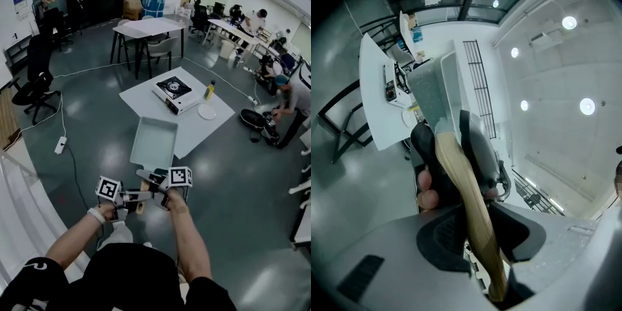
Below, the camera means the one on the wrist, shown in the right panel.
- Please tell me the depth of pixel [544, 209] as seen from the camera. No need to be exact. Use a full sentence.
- The estimated depth of pixel [544, 209] from the camera is 245 cm.
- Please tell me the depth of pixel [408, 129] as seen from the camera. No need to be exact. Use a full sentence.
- The estimated depth of pixel [408, 129] from the camera is 76 cm.
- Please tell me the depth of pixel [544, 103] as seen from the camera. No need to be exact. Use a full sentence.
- The estimated depth of pixel [544, 103] from the camera is 350 cm.
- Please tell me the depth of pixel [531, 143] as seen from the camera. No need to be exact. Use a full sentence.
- The estimated depth of pixel [531, 143] from the camera is 536 cm.
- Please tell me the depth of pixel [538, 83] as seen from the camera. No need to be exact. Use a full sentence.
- The estimated depth of pixel [538, 83] from the camera is 331 cm.
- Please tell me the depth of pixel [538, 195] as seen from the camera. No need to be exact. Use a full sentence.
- The estimated depth of pixel [538, 195] from the camera is 319 cm.
